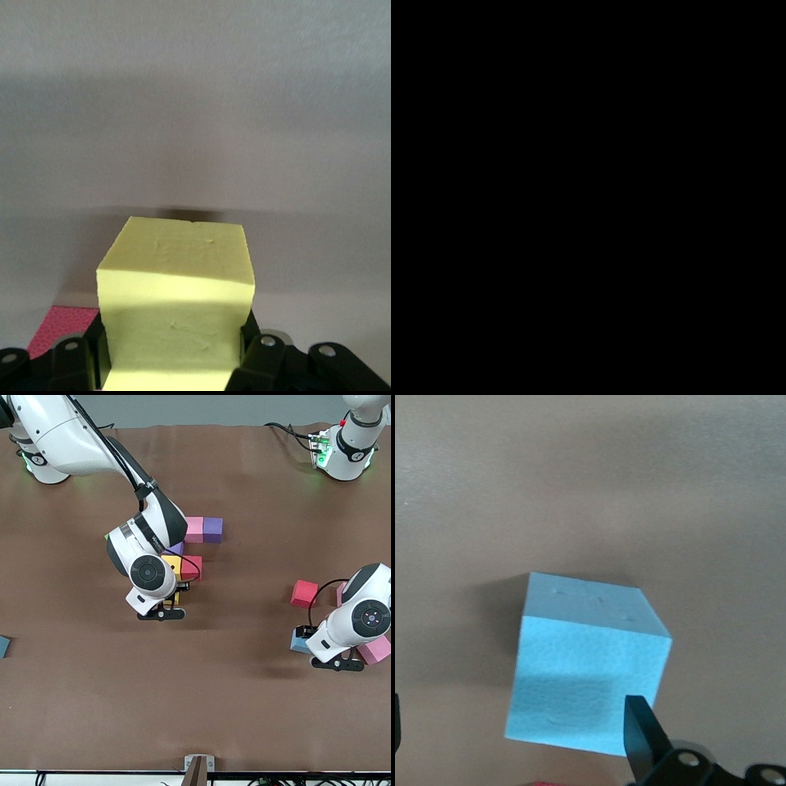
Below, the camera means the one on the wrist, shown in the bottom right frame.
breadth of the light blue cube near (586, 666) (millimeters) = 59
the light blue cube near (586, 666) distance from viewpoint (millimeters) = 153
